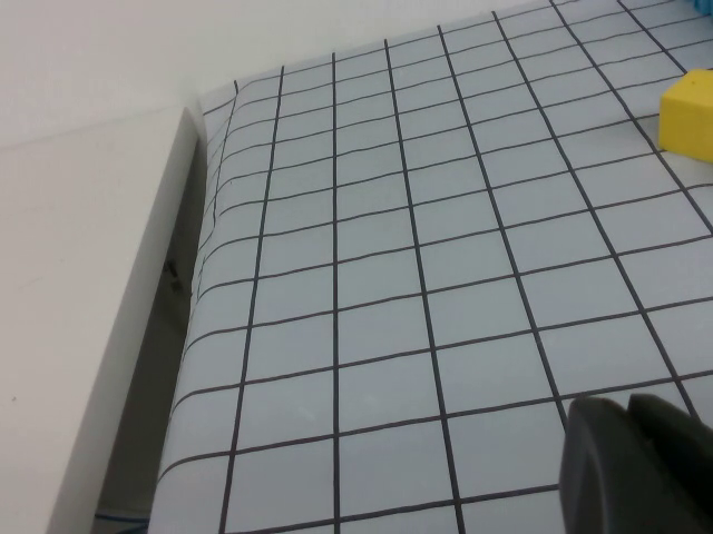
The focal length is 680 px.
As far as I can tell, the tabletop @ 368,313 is 0.351 meters from the camera.
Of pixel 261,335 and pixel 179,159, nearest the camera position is pixel 261,335.
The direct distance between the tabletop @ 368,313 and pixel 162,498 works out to 0.131 meters.
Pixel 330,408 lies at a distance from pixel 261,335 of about 0.068 meters.
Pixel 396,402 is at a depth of 0.303 meters.
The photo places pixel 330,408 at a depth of 0.309 meters.
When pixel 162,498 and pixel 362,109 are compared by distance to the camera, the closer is pixel 162,498.
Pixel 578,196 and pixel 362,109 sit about 0.207 meters from each other.
